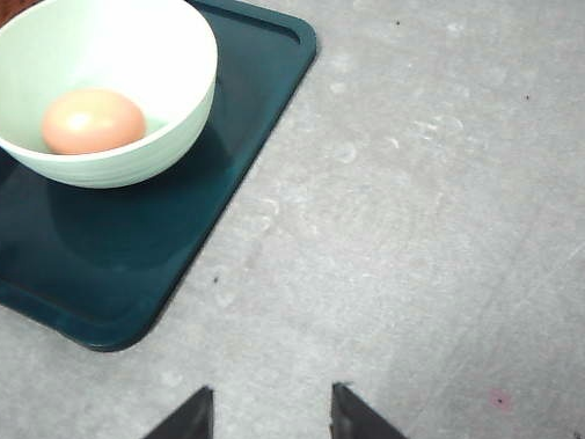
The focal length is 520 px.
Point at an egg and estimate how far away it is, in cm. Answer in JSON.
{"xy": [89, 121], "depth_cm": 28.3}
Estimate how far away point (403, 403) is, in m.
0.258
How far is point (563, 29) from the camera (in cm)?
37.4
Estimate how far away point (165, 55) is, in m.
0.323
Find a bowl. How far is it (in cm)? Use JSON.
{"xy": [148, 51], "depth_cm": 32.7}
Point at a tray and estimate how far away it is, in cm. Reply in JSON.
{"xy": [87, 261], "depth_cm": 29.4}
